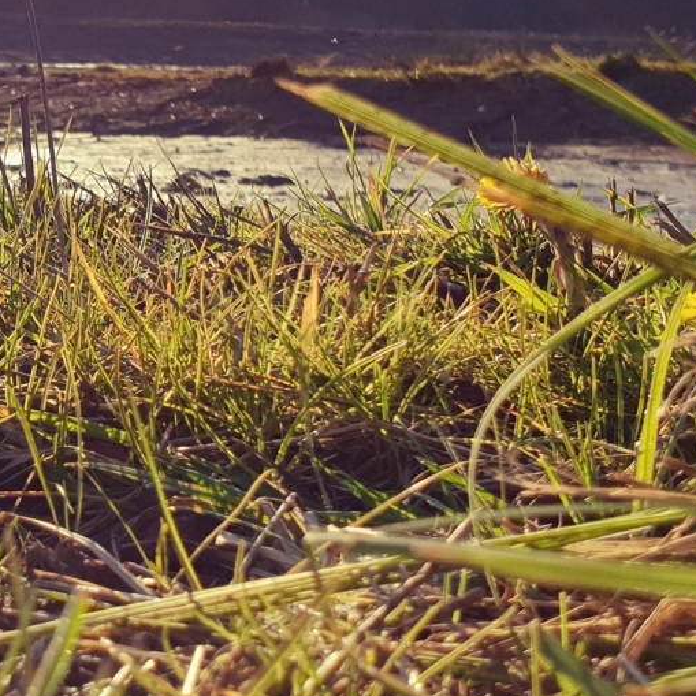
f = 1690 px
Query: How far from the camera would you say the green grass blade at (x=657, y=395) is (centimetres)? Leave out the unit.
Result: 58.3
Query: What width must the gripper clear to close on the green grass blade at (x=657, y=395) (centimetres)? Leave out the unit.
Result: 0.6
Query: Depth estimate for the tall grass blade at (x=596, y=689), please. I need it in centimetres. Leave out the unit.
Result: 47.3
